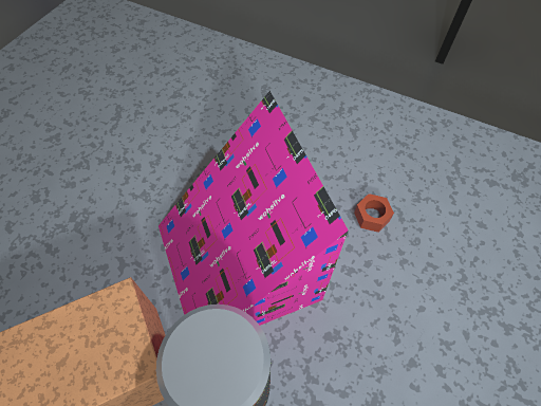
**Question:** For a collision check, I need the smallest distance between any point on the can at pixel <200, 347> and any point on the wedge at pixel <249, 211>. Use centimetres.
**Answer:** 0.4

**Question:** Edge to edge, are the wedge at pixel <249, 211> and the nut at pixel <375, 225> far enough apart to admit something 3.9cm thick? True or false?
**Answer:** True.

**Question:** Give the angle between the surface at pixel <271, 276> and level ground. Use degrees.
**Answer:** 49

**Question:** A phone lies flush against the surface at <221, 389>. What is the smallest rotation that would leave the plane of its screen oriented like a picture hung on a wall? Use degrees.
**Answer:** 90

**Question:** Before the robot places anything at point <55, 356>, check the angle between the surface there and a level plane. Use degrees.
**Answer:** 0

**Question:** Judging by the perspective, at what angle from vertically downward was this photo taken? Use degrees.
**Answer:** 31

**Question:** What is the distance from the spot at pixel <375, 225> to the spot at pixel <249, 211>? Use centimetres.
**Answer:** 14.6

